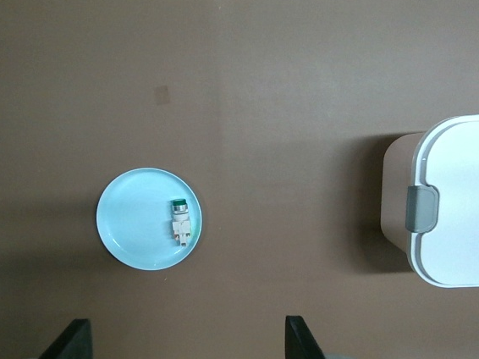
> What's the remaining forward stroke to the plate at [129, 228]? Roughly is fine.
422 millimeters
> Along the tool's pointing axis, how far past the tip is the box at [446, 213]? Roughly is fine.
278 millimeters
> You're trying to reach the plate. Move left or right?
left
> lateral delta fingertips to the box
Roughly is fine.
328 millimeters right
